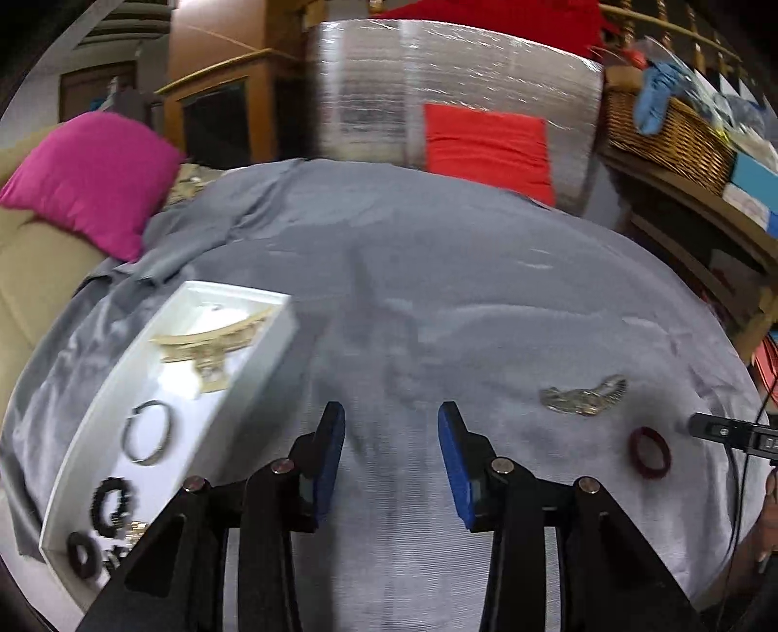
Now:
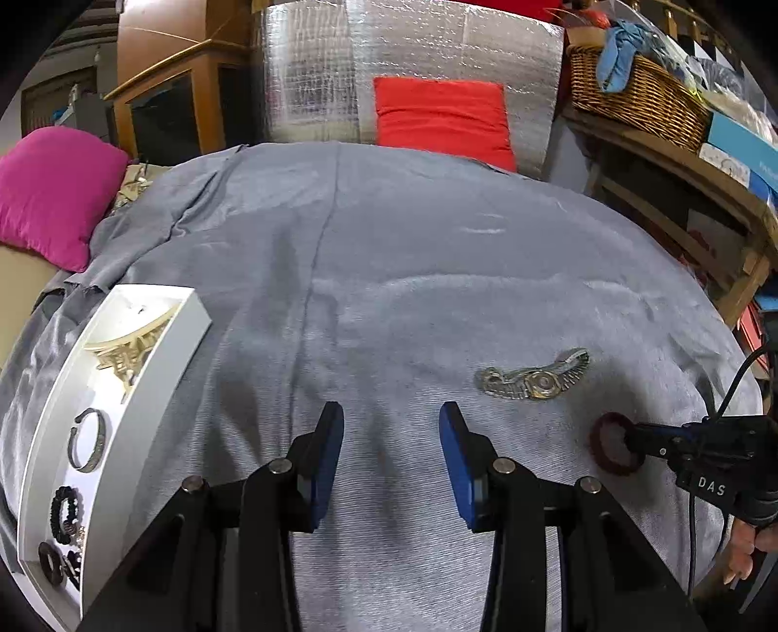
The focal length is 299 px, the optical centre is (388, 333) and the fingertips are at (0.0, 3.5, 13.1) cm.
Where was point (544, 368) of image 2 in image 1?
[592, 389]
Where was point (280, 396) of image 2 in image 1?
[377, 404]
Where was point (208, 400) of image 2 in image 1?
[307, 403]
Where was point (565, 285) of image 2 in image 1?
[606, 320]
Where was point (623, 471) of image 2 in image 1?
[653, 477]
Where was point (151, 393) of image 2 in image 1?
[244, 392]
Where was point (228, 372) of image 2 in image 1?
[325, 378]
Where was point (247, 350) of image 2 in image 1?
[341, 359]
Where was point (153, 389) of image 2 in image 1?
[246, 389]
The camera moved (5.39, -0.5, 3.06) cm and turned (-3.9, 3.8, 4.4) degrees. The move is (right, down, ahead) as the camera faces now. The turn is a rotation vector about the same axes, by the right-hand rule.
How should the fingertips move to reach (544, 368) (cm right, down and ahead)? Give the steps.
In image 1: (592, 389)
Lens distortion: too large to triangulate
Depth by eye: about 21.2 cm
Right of the camera: about 12.3 cm
Down from the camera: about 2.7 cm
Offset = (right, down, depth) - fingertips = (12.3, 2.7, 21.2) - (0.0, 3.5, 13.1) = (12.3, -0.8, 8.1) cm
If I closed now, would that point be between the fingertips? no
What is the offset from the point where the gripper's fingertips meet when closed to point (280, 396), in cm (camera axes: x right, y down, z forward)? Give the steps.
In image 1: (377, 404)
Lens distortion: too large to triangulate
Depth by eye: about 19.3 cm
Right of the camera: about -7.4 cm
Down from the camera: about 4.3 cm
Offset = (right, down, depth) - fingertips = (-7.4, 4.3, 19.3) - (0.0, 3.5, 13.1) = (-7.4, 0.8, 6.2) cm
If I closed now, would that point be between the fingertips? no
